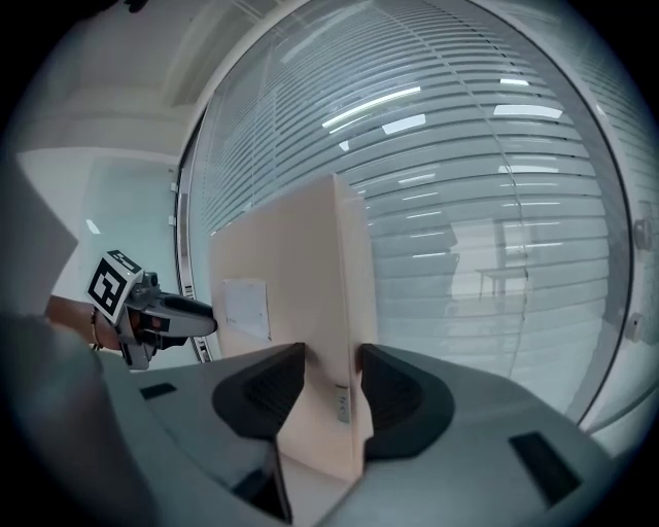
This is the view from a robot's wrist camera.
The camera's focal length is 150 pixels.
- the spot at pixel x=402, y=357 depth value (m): 0.069
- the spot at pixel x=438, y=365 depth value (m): 0.054
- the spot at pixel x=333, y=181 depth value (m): 0.097
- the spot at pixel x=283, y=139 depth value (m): 0.226
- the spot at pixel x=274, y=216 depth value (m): 0.112
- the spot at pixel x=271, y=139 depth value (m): 0.243
